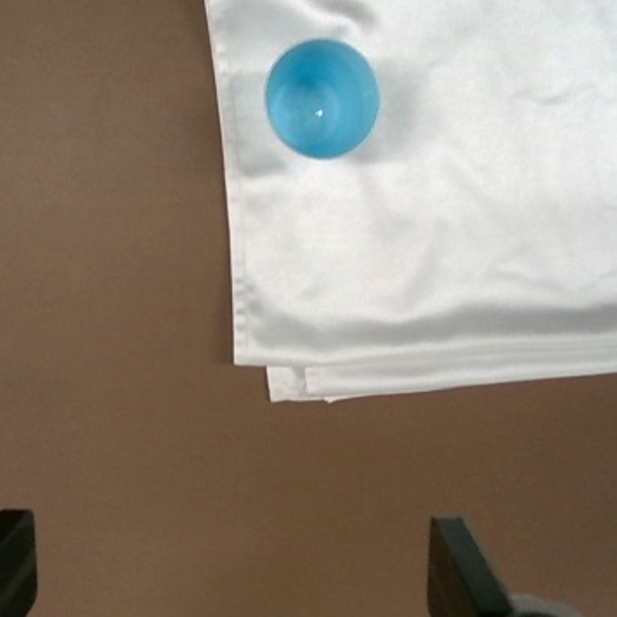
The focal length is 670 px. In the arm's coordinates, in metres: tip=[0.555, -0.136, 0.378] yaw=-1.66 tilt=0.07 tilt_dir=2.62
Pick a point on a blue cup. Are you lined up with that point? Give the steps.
Blue cup: pixel (323, 87)
Going straight down, the gripper lands at: (276, 302)
Error right in the image ≈ 0.034 m
Error up in the image ≈ 0.151 m
Image right, in the arm's axes = (cos(yaw), sin(yaw)) = (cos(-1.66), sin(-1.66)) = (-0.089, -0.996)
Image up, in the arm's axes = (-sin(yaw), cos(yaw)) = (0.996, -0.089)
Move = error right · image right + error up · image up = 0.034 · (-0.089, -0.996) + 0.151 · (0.996, -0.089) = (0.147, -0.047) m
Goal = tip + move = (0.555, -0.136) + (0.147, -0.047) = (0.702, -0.183) m
Distance to move = √(0.147² + (-0.047)²) = 0.154 m
Lined up (within 0.02 m)? 0.154 ≥ 0.02, so no
